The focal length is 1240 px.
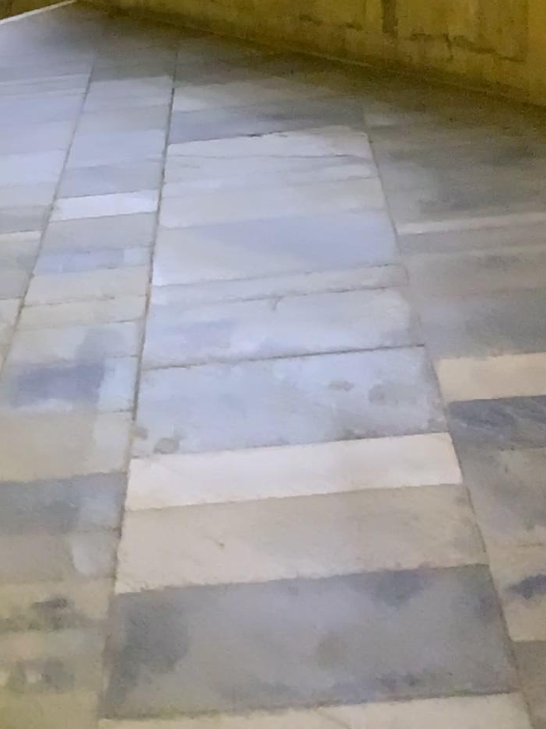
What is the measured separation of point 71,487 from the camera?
2288mm

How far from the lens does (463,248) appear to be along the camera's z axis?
295cm

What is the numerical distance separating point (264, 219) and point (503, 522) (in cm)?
128

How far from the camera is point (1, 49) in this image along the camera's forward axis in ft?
15.2

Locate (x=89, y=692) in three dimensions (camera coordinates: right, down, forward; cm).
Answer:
(-27, 48, 188)

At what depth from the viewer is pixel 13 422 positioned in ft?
8.12

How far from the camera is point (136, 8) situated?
4.79 meters

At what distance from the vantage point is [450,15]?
12.3ft

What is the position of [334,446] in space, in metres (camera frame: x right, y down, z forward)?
(0.11, 0.15, 2.34)

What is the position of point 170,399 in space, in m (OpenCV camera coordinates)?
(-0.20, 0.07, 2.50)

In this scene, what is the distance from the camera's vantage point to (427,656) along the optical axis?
6.20 ft

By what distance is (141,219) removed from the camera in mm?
3234

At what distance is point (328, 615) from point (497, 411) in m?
0.61

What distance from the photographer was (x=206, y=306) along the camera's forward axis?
2812 millimetres
